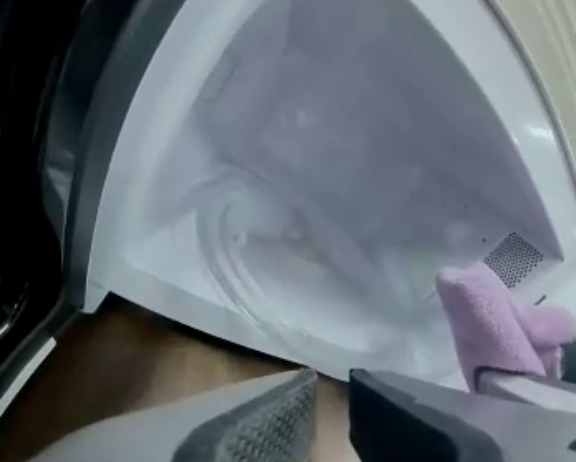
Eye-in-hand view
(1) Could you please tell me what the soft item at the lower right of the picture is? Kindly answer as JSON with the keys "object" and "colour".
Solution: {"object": "cloth", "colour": "pink"}
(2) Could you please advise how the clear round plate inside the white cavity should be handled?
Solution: Please touch it gently and keep it well supported, as it looks like glass and could chip or break.
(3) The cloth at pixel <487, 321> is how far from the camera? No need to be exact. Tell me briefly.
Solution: I'd estimate 10 centimeters.
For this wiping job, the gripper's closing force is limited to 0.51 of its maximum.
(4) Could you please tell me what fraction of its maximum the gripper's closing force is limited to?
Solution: The closing force is limited to 0.51 of its maximum.
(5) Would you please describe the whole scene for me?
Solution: The view looks into the open, white interior of what appears to be a microwave, with a clear round plate inside and a perforated patch on one wall. A pink cloth is held at the right, and the gripper's jaws show along the bottom edge. A brown, wood-like surface lies below the opening.
